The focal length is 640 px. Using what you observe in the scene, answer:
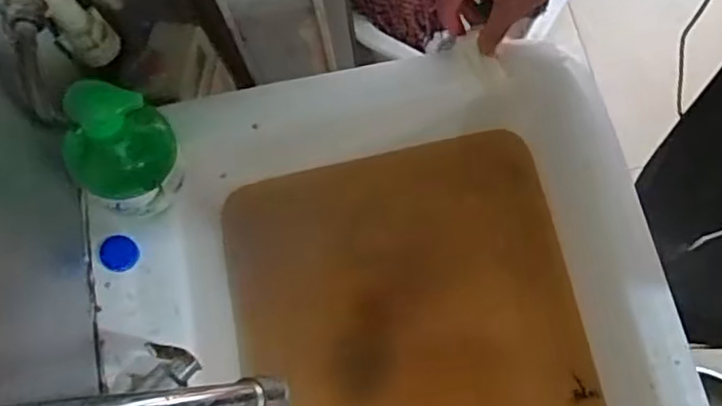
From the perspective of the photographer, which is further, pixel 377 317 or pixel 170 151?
pixel 377 317

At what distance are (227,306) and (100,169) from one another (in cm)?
22.1

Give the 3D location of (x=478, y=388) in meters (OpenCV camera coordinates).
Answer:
(0.124, 0.197, 0.664)

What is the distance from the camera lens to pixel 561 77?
0.600 m

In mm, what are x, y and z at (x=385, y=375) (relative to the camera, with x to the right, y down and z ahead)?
(27, 183, 677)

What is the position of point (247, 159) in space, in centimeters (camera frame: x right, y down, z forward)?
(-11.4, -4.4, 66.7)

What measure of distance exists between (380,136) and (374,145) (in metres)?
0.016

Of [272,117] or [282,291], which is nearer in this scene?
[272,117]

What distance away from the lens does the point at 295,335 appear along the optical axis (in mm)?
689

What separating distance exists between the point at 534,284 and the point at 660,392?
8.02 inches

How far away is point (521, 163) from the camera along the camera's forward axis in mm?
721

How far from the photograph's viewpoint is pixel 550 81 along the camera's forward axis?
1.973ft

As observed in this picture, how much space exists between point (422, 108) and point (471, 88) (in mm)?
55

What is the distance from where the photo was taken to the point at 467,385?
66.7cm

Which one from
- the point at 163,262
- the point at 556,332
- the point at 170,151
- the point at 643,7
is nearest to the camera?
the point at 170,151

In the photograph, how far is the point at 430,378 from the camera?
67.4 centimetres

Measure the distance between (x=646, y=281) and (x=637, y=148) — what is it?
2.891 feet

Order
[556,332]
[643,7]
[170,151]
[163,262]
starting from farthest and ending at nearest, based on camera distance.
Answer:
[643,7], [556,332], [163,262], [170,151]

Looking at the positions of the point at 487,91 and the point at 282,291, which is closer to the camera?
the point at 487,91

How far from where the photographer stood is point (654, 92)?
129.7cm

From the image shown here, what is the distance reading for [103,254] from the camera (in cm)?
57.9

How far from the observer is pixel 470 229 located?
725 millimetres

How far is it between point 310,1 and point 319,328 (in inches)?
14.24
